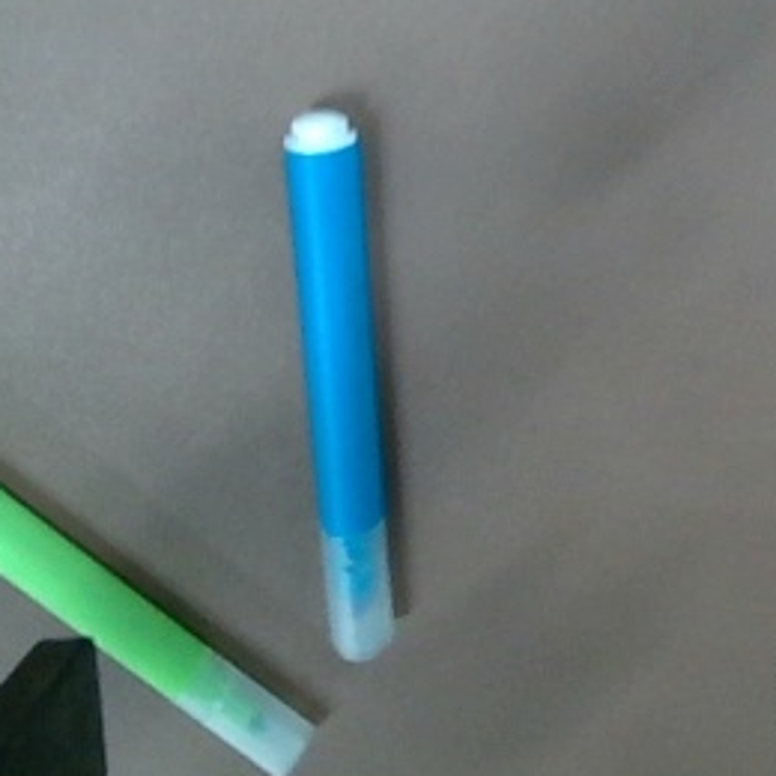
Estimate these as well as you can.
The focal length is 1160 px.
<question>Before I do anything, I need to know how wide the blue marker at (x=341, y=374) is.</question>
<answer>about 1.7cm</answer>
<question>Report the point-to-point distance between the blue marker at (x=341, y=374) and the green marker at (x=79, y=592).</question>
<answer>about 8.7cm</answer>
<question>Find the distance between the green marker at (x=79, y=592) and the camera.</question>
<answer>about 27.5cm</answer>
<question>Find the depth of the blue marker at (x=341, y=374).</question>
<answer>about 25.7cm</answer>
